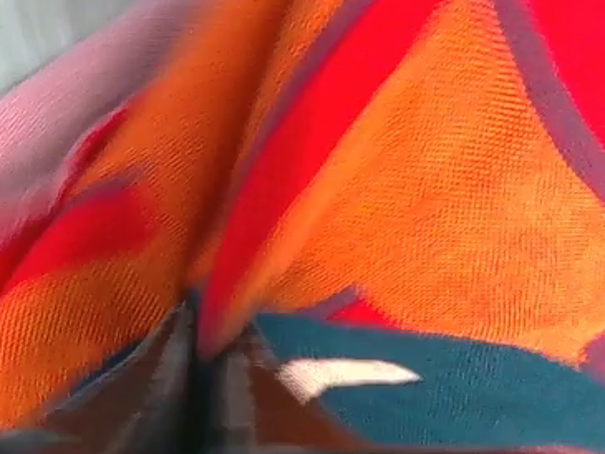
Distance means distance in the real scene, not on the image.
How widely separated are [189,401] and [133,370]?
1.5cm

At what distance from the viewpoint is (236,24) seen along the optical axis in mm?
139

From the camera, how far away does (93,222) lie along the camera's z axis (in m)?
0.137

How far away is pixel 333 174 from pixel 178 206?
3.5 centimetres

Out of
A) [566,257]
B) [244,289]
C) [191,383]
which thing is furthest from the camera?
[566,257]

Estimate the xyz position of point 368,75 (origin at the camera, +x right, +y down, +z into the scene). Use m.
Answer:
(0.014, -0.033, 0.144)

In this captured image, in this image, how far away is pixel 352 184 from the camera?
0.497ft

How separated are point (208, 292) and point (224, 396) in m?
0.046

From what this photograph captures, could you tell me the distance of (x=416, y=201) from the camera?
158mm

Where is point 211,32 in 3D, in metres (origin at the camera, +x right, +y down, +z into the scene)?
(-0.020, -0.042, 0.139)

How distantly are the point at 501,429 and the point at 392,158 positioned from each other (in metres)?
0.084

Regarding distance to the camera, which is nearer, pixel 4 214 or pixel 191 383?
pixel 191 383

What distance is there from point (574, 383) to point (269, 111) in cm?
12.6

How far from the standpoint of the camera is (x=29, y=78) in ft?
0.501

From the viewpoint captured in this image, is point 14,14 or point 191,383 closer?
point 191,383

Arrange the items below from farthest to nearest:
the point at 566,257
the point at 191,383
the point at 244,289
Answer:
the point at 566,257 → the point at 244,289 → the point at 191,383

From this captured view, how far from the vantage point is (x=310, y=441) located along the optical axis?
0.113 ft

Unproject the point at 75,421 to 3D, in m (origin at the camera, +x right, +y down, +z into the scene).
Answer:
(-0.029, 0.025, 0.079)

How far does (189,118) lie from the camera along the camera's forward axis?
13.9cm

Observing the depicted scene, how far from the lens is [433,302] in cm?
16.9

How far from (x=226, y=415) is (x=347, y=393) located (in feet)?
0.270

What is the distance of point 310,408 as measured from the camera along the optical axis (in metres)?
0.089

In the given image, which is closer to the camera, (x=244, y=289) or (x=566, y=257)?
(x=244, y=289)
